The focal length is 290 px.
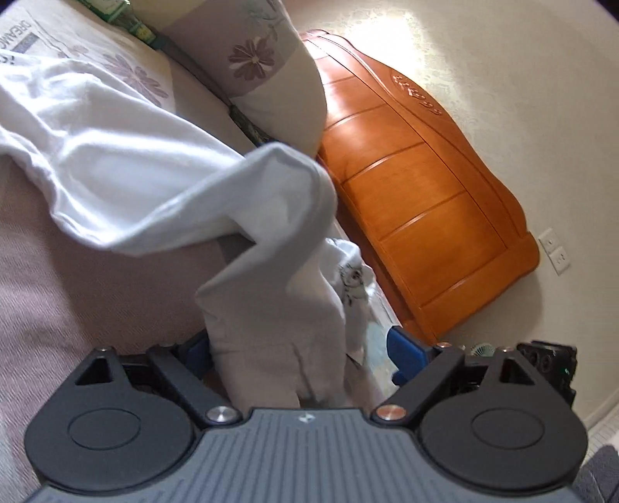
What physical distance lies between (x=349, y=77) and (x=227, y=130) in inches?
41.77

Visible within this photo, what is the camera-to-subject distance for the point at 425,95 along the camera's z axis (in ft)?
3.611

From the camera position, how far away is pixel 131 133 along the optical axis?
15.5 centimetres

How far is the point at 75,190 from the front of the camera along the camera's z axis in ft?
0.352

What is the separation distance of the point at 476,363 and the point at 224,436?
3.18 inches

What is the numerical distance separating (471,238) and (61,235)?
102.5cm

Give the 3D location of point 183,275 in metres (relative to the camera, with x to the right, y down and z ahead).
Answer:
(-0.072, 0.009, 0.159)

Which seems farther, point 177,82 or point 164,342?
point 177,82

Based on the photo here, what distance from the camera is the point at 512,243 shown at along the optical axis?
32.66 inches

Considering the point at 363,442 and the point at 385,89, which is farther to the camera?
the point at 385,89

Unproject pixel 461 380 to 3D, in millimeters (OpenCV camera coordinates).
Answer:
(53, 41, 82)

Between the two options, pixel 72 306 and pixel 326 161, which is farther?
pixel 326 161

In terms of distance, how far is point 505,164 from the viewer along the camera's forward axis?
97.2 centimetres

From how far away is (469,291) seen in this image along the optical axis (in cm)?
81.5

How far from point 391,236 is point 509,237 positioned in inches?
17.69

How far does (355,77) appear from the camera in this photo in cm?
119.1

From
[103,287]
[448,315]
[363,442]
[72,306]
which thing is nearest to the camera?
[363,442]

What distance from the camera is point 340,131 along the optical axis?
42.98 inches

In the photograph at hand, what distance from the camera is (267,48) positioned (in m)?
0.491

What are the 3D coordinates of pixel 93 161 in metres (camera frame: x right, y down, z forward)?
(-0.119, -0.056, 0.122)

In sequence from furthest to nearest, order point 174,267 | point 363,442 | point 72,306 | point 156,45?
point 156,45 > point 174,267 > point 72,306 > point 363,442

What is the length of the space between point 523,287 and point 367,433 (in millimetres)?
1179

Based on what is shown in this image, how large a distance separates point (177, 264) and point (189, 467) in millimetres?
136
